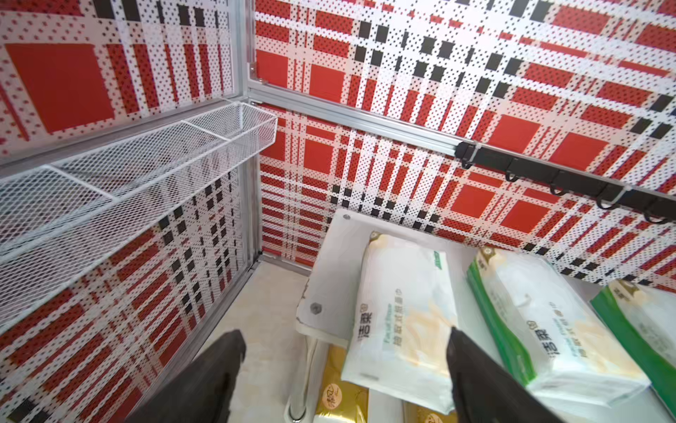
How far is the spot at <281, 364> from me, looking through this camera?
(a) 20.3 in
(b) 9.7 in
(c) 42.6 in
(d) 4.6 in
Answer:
a
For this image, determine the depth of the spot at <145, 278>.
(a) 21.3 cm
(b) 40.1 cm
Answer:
b
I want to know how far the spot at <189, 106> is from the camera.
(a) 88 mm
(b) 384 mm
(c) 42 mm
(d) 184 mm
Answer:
b
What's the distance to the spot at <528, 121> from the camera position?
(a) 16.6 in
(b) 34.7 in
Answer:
a
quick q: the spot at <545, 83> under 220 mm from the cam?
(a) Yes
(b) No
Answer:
b
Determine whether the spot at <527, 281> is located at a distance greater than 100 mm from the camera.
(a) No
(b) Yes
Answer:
b
